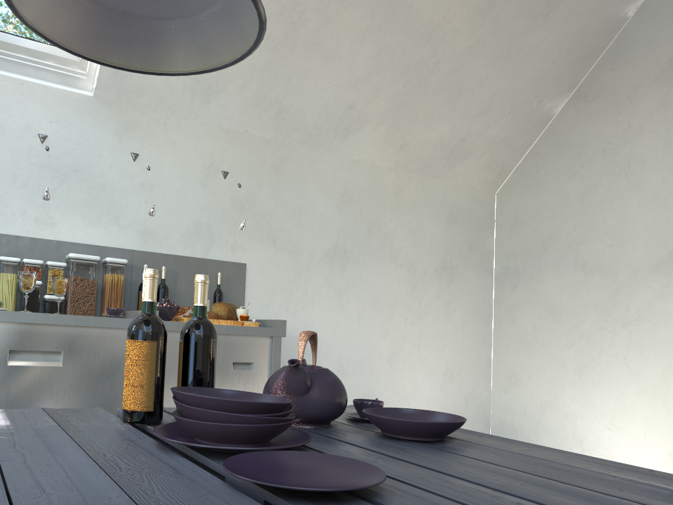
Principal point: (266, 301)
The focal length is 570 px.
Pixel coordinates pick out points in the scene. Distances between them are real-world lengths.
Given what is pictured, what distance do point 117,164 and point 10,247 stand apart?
797 mm

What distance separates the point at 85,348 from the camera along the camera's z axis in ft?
9.21

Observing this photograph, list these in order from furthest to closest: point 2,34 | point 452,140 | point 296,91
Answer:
1. point 452,140
2. point 296,91
3. point 2,34

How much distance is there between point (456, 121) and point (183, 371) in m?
3.74

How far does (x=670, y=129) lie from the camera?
12.6 feet

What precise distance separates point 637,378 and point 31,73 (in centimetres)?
430

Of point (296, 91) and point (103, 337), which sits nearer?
point (103, 337)

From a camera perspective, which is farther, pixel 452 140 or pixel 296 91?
pixel 452 140

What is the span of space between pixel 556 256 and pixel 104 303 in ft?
11.3

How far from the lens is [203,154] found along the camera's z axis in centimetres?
373

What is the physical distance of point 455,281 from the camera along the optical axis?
188 inches

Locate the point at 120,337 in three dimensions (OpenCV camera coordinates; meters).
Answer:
(-0.73, 0.18, 2.89)

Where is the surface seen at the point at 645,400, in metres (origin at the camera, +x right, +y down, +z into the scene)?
(2.54, 0.66, 3.84)

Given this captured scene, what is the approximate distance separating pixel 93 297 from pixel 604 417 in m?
3.57

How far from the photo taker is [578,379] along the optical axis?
14.0 feet

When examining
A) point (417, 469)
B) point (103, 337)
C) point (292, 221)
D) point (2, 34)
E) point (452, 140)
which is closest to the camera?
point (417, 469)

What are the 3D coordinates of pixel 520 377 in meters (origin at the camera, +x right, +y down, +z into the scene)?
(2.08, 0.62, 4.70)

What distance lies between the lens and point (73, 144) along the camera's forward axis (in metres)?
3.34

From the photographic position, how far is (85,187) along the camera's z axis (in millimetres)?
3365

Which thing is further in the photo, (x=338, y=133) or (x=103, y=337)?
(x=338, y=133)

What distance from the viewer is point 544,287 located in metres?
4.56

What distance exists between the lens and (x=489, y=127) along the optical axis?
14.7ft

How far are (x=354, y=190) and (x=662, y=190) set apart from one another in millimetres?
2041
